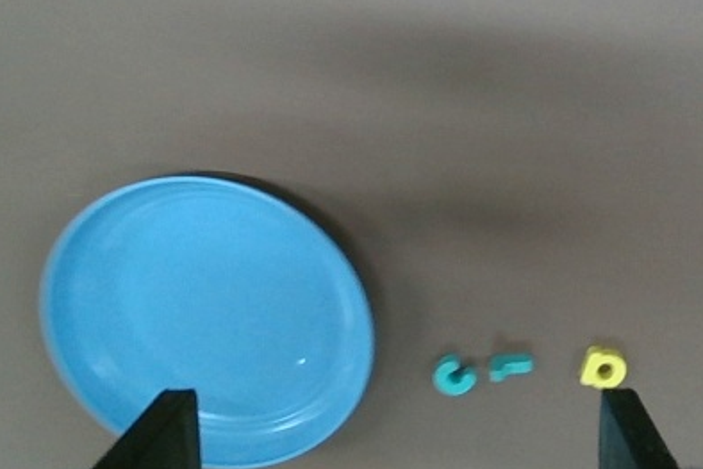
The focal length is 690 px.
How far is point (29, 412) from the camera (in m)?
0.465
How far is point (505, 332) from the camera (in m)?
0.427
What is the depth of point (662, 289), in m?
0.413
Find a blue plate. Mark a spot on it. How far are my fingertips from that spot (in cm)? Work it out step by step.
Where the fingertips would meet: pixel (401, 404), depth ≈ 16.4 cm
Blue plate: pixel (186, 282), depth ≈ 42.4 cm
Forward = object depth - fingertip depth = 42.4 - 16.4 = 26.0 cm
Right of the fingertips ≈ -14.8 cm
Down from the fingertips ≈ 2.3 cm
Distance = √(forward² + right² + down²) = √(26.0² + (-14.8)² + 2.3²) = 30.0 cm
